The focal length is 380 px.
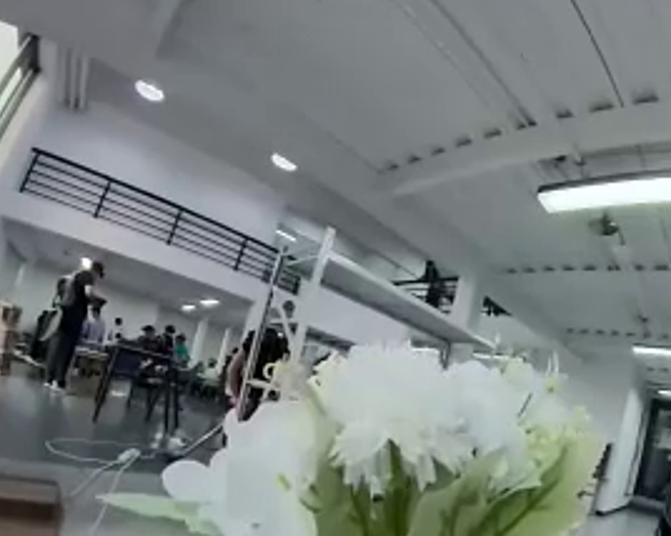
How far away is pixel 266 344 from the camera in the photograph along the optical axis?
8.957 feet

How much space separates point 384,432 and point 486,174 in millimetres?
3037

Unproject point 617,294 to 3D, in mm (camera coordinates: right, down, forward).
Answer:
(2936, 79, 3381)

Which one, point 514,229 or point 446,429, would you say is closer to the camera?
point 446,429

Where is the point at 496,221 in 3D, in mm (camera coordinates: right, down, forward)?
(1414, -484, 3355)

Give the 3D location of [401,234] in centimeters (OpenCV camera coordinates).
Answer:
(57.8, -31.3, 350.9)

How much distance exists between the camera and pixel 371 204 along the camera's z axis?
3.36m

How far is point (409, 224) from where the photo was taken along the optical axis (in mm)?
3540

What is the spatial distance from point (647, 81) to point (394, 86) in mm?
1430

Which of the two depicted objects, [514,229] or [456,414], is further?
[514,229]

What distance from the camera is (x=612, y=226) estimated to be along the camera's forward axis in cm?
212.2

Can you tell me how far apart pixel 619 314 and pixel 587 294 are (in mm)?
642

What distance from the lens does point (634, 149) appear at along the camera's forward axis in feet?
6.40

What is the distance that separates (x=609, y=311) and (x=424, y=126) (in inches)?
123.29

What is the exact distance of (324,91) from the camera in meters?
2.71

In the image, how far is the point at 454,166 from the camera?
8.738 ft

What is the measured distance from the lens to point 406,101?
2.53 meters

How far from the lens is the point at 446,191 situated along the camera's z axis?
10.682 feet

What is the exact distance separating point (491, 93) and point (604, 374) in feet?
12.82

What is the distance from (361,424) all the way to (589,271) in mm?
4009
